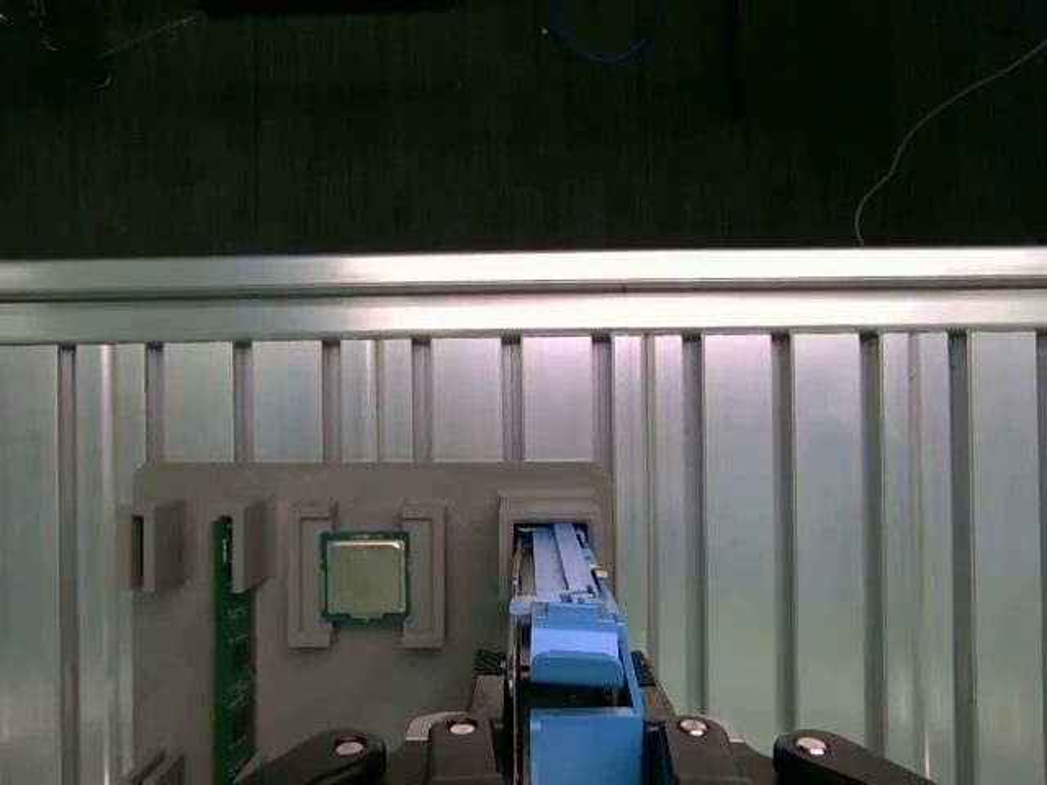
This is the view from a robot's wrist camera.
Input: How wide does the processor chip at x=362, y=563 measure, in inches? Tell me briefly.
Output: The processor chip at x=362, y=563 is approximately 1.4 inches in width.
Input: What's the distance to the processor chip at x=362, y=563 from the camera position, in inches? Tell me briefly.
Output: The range from the camera to the processor chip at x=362, y=563 is 10.4 inches.
